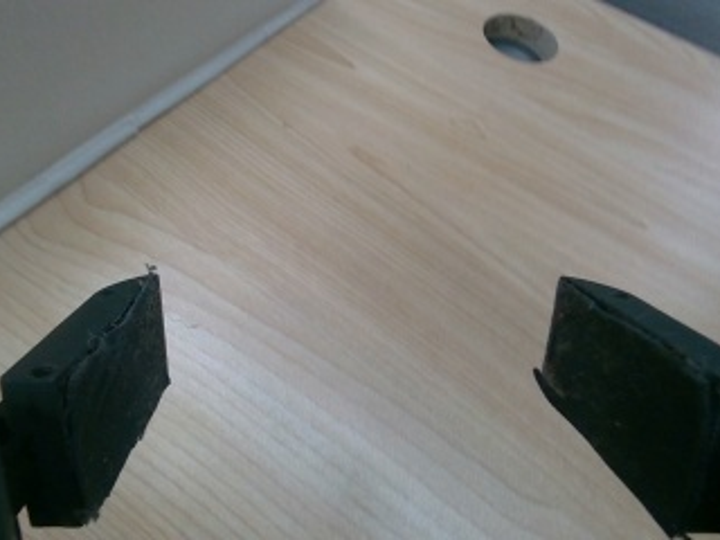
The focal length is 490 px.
> Less than 100 mm between the lens and pixel (635, 136)?
nope
> depth of pixel (55, 93)
[millimetres] Digits only.
179
> What's the range from the camera to pixel (451, 219)? [millimetres] Digits only.
238
> whether pixel (388, 158) is farther from the viewer than pixel (311, 484)
yep
> Estimate how far from the lens pixel (716, 264) is. [millimetres] Digits only.
257
> distance from camera to pixel (421, 183)? [millimetres] Digits only.
246
> Estimate the real-world distance between pixel (716, 264) and pixel (421, 183). [millimetres] Digits only.
150
